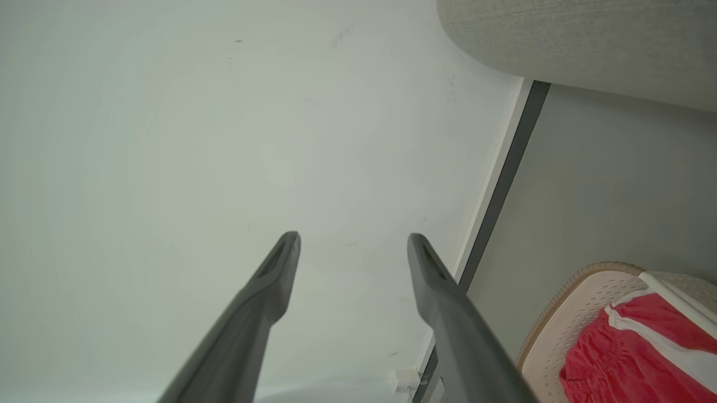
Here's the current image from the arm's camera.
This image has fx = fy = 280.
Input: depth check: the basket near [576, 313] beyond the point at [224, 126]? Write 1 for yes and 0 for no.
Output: 0
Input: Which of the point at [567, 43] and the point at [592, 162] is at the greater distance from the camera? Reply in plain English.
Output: Looking at the point at [567, 43] and the point at [592, 162], the one further back is the point at [592, 162].
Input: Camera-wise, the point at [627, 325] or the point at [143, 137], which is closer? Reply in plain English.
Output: Of the point at [627, 325] and the point at [143, 137], the lower depth value goes to the point at [627, 325].
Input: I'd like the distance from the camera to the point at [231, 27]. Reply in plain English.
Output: The depth at the point at [231, 27] is 42.8 cm.
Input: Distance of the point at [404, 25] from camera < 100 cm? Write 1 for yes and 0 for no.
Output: 1
